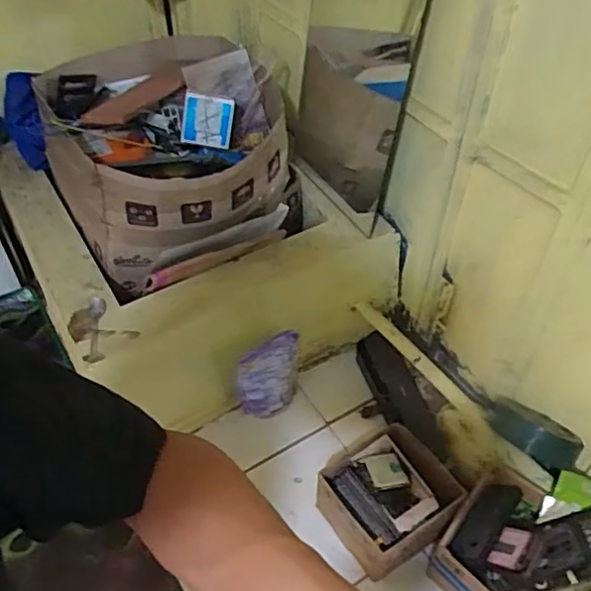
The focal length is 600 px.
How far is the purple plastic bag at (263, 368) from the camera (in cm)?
124.6
